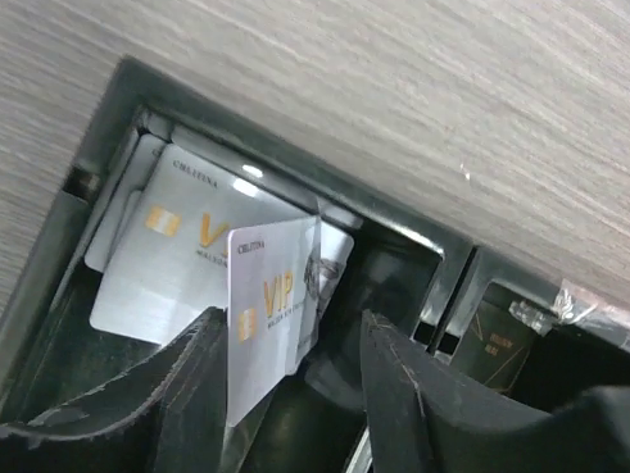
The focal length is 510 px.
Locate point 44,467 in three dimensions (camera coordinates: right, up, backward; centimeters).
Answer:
(-2.5, -2.2, -4.5)

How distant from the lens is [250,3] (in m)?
0.216

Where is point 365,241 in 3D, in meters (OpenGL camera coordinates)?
(0.021, -0.002, -0.210)

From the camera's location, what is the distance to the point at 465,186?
257mm

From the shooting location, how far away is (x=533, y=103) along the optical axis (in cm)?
26.7

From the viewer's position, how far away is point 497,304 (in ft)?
0.811

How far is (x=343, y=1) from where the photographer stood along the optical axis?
0.229 m

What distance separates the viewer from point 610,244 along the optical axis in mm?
292

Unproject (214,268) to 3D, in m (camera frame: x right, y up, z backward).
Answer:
(-0.039, -0.013, -0.195)

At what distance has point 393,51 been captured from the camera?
0.238 m

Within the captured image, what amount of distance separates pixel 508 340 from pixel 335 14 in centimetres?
18.0

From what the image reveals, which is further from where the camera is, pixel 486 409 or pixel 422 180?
pixel 422 180

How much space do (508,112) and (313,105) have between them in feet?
0.347

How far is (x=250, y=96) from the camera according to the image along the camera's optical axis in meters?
0.218

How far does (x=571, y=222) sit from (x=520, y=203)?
38mm

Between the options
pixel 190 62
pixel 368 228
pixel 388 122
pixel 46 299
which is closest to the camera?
pixel 46 299

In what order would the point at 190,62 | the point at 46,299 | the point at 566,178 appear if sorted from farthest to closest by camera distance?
the point at 566,178
the point at 190,62
the point at 46,299

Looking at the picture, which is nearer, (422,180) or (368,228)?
(368,228)

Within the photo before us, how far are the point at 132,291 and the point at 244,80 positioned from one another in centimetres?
10.0

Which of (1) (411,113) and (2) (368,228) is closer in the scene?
(2) (368,228)

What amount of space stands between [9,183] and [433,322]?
0.166m

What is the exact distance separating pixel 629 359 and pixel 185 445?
195 mm

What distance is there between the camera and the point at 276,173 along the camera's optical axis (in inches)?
5.93
